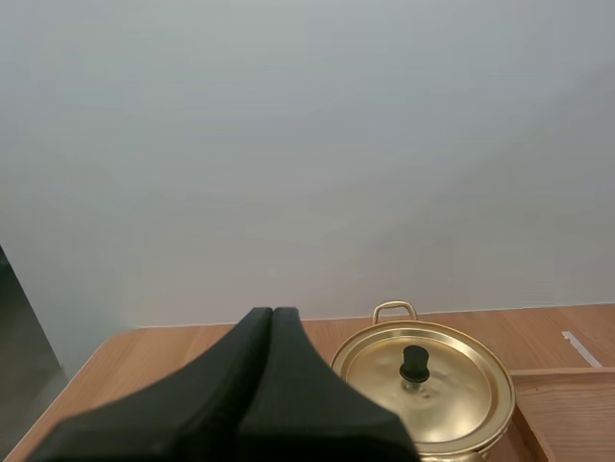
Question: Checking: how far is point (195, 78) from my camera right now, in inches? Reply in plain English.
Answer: The range from the camera to point (195, 78) is 17.5 inches.

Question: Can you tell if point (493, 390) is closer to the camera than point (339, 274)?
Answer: yes

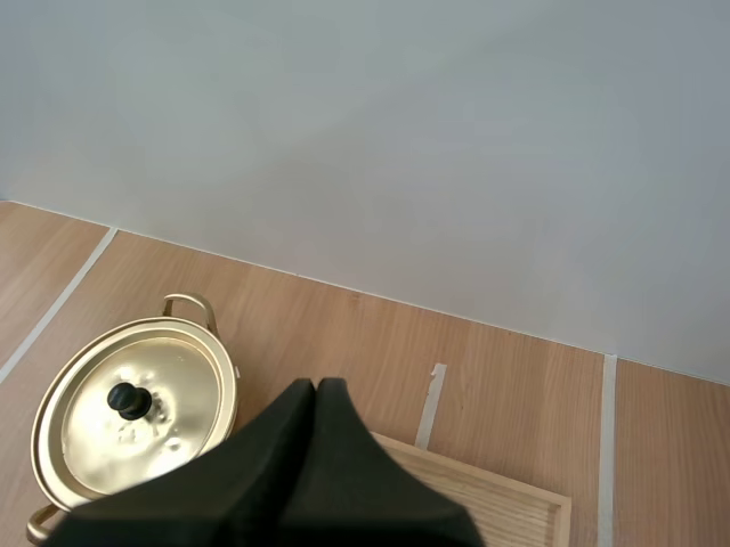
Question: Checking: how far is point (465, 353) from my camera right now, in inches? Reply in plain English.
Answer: The range from the camera to point (465, 353) is 18.1 inches.

